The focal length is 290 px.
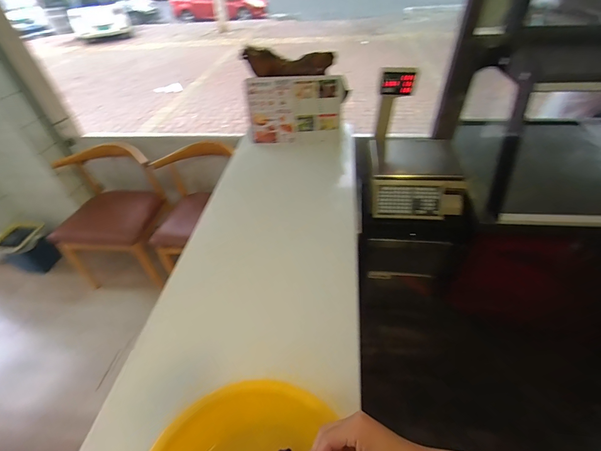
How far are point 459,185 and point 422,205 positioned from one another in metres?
0.16

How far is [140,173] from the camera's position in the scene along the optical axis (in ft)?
7.33

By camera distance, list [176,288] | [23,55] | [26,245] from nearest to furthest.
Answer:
[176,288] < [23,55] < [26,245]

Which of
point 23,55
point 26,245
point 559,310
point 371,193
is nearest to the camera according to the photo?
point 371,193

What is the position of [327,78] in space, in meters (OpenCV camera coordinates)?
(0.117, -0.626, 1.254)

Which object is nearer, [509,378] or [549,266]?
[549,266]

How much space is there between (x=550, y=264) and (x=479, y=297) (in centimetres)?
36.5

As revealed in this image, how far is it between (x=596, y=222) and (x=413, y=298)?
32.25 inches

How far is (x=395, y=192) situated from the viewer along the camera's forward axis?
1.19m

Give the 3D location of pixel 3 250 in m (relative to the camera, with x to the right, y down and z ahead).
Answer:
(-1.896, 0.160, 1.874)

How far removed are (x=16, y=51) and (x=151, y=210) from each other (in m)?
1.03

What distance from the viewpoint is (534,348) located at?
61.30 inches

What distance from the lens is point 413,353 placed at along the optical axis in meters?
1.67

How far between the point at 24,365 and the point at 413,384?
2483mm

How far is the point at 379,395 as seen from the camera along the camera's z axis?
152.8 centimetres

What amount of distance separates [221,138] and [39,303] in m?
1.80

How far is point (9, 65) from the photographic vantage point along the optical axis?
152.2cm

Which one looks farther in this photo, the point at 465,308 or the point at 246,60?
the point at 465,308

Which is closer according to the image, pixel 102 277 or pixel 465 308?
pixel 465 308

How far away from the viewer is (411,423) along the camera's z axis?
1.52m

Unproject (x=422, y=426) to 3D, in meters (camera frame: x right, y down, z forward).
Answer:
(0.622, 1.022, 1.495)

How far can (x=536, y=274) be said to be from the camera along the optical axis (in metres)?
1.32

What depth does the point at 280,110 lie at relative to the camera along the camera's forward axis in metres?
1.34
